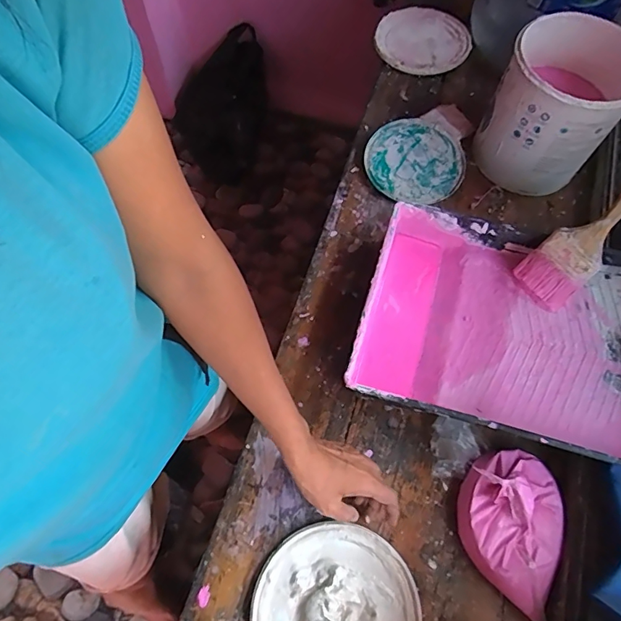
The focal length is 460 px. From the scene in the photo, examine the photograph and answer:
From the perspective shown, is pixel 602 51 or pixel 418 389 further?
pixel 602 51

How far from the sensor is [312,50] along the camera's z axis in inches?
55.70

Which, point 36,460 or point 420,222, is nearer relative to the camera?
point 36,460

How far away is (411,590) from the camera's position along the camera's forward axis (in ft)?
1.660

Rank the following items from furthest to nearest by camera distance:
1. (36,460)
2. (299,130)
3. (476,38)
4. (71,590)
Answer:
(299,130), (71,590), (476,38), (36,460)

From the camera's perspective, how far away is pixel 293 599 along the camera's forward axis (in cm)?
50.1

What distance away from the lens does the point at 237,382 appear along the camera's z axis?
424 mm

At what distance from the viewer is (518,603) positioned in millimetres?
495

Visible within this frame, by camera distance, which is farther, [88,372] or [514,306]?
[514,306]

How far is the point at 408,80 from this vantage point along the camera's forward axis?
84.7cm

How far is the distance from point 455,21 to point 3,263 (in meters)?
0.977

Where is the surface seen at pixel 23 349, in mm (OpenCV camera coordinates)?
(-126, 17, 201)

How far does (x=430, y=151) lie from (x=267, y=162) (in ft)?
3.362

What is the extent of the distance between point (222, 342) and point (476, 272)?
1.298 feet

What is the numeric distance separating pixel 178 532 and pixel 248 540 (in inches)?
29.03

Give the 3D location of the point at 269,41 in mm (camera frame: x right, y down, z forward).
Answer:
(-134, -874, 1485)

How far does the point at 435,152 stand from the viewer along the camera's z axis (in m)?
0.748

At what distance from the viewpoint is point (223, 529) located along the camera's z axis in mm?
531

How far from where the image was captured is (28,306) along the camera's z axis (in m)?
0.194

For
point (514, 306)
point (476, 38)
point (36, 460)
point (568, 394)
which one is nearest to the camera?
point (36, 460)

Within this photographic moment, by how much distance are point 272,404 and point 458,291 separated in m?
0.325

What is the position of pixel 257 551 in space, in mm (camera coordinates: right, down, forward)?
(-60, 274, 521)

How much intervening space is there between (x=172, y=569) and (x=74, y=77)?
3.921ft
